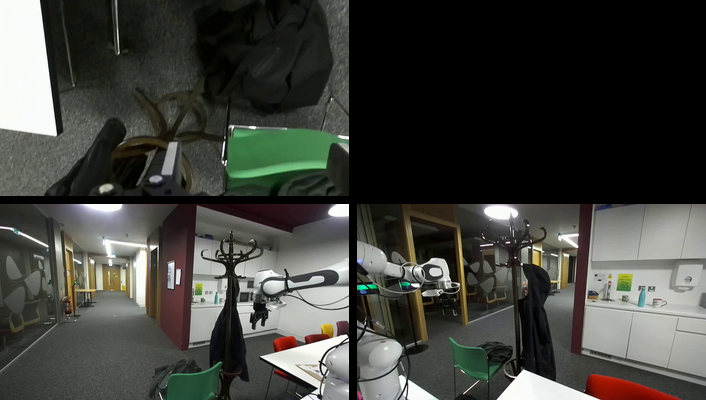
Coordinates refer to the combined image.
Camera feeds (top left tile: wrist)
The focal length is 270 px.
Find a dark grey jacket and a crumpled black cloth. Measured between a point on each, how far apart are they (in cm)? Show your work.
Dark grey jacket: at (304, 189), depth ≈ 100.4 cm
Crumpled black cloth: at (269, 53), depth ≈ 105.6 cm
Difference across the image ≈ 53.4 cm
Depth difference = 105.6 - 100.4 = 5.2 cm
Straight-line distance = sqrt(difference across the image^2 + depth difference^2) = sqrt(53.4^2 + 5.2^2) = 53.7 cm
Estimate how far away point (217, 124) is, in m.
1.372
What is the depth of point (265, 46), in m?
1.076
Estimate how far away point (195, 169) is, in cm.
149.2
